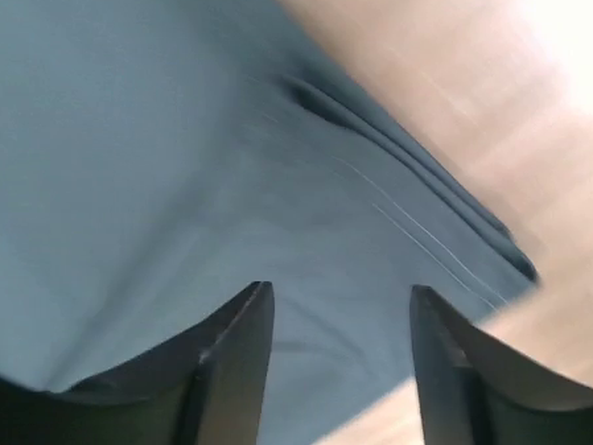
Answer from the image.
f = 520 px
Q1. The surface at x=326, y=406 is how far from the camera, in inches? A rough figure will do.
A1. 9 in

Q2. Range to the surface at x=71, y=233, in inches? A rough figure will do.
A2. 8 in

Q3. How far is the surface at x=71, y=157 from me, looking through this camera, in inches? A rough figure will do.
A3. 8 in

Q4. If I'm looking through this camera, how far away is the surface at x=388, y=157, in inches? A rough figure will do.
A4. 7 in

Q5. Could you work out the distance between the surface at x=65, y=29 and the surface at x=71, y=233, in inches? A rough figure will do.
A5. 3 in

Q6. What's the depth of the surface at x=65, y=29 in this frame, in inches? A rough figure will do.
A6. 7 in

